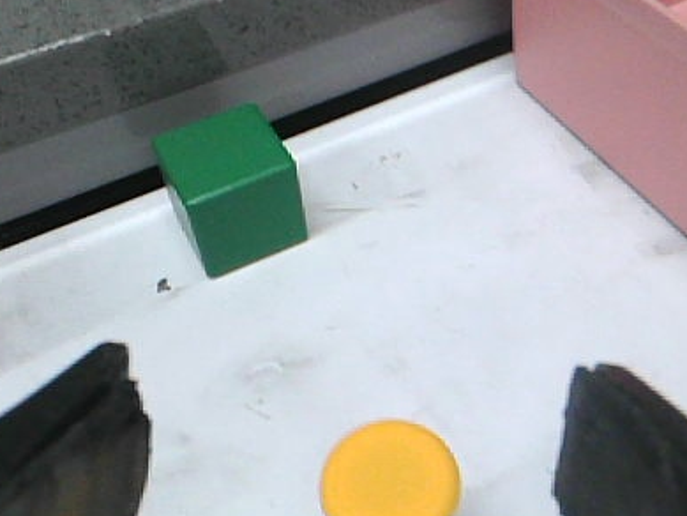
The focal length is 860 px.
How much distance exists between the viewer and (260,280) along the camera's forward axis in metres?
0.38

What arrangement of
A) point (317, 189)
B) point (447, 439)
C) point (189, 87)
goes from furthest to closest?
point (317, 189)
point (189, 87)
point (447, 439)

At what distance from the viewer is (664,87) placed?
13.19 inches

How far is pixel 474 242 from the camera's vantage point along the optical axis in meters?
0.39

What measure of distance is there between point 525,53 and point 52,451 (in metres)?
0.38

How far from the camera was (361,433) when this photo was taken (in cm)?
24.4

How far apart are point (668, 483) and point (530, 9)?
349 mm

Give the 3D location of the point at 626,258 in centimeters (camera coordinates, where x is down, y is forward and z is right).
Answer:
(0.0, 37.2, 12.2)

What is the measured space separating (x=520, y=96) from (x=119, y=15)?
0.21 metres

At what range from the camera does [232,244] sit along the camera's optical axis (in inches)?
14.70

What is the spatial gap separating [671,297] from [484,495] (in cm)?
11.9

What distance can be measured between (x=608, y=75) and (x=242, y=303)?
0.18m

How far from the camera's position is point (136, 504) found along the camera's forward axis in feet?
0.36

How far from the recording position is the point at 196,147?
370 mm

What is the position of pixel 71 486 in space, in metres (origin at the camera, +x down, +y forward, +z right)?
(0.023, 0.092, -0.028)

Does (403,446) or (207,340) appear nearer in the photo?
(403,446)

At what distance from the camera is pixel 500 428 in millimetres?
326

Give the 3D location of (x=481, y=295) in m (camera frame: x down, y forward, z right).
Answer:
(0.016, 0.366, 0.058)

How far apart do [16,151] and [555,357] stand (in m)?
0.24

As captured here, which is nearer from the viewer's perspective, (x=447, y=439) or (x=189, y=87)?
(x=447, y=439)

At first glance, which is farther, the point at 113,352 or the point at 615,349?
the point at 615,349

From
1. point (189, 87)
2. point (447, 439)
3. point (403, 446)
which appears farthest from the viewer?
point (189, 87)

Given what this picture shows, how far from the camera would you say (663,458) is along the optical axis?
0.09 m
